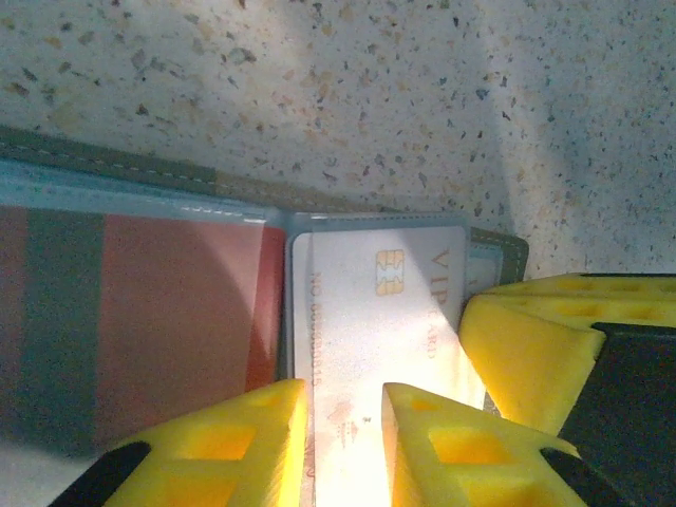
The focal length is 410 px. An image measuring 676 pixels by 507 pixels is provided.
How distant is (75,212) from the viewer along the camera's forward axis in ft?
0.230

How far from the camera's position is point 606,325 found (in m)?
0.087

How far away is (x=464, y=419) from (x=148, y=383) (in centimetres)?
6.1

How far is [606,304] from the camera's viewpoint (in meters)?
0.099

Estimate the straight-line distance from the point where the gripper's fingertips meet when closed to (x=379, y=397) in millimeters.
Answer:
18

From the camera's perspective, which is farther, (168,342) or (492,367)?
(492,367)

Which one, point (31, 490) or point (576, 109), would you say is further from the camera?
point (576, 109)

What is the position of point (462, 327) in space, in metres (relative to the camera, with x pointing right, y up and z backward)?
(0.036, -0.022, -0.119)

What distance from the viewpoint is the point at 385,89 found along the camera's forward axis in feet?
0.349

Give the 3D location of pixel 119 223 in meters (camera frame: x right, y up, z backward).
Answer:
(-0.040, 0.005, -0.074)

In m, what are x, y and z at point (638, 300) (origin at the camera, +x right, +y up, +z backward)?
(0.072, -0.011, -0.097)

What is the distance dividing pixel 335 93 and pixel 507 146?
0.061 metres

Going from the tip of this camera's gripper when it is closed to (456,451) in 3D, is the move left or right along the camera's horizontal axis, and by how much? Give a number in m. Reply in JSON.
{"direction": "right", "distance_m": 0.020}

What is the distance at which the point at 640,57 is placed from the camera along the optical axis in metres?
0.152

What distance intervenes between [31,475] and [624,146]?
202 mm

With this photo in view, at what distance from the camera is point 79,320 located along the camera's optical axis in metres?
0.074

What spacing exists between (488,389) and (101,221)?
99 millimetres

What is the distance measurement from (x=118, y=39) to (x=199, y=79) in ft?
0.052

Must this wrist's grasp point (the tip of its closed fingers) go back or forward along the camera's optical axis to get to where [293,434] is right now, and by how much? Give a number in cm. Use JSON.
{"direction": "back", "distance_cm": 2.1}

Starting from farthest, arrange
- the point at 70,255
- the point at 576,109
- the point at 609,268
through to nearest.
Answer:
the point at 609,268, the point at 576,109, the point at 70,255

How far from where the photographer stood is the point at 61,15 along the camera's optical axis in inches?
2.95

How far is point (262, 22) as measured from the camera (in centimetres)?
9.1

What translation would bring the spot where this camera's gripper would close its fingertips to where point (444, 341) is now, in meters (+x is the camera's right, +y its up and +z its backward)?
(0.029, 0.009, -0.024)

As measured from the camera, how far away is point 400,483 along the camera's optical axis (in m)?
0.069

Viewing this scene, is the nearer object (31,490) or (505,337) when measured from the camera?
(31,490)

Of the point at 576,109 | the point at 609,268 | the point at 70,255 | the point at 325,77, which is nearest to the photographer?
the point at 70,255

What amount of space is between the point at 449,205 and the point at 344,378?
58 mm
